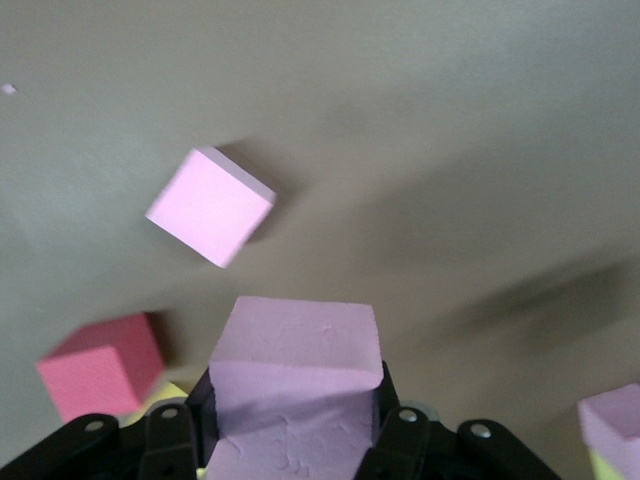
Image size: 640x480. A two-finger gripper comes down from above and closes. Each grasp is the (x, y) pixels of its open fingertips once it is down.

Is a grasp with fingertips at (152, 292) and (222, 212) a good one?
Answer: No

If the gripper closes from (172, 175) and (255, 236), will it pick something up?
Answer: Yes

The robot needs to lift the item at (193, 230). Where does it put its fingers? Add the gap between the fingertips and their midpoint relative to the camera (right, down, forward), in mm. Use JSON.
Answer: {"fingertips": [[170, 168], [262, 235]], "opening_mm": 84, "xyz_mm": [-80, -31, 295]}

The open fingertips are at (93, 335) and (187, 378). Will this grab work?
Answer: No

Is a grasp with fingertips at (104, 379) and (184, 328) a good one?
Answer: No

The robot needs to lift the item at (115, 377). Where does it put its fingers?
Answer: [[125, 312], [157, 399]]

